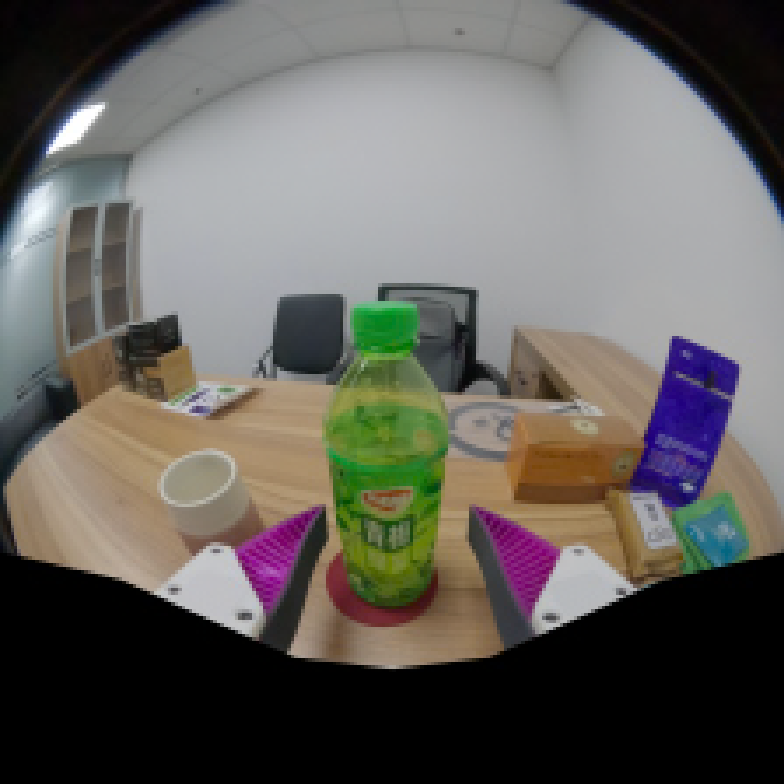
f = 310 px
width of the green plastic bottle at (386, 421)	5cm
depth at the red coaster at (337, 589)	20cm
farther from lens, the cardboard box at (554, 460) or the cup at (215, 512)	the cardboard box
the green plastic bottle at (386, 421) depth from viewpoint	13cm
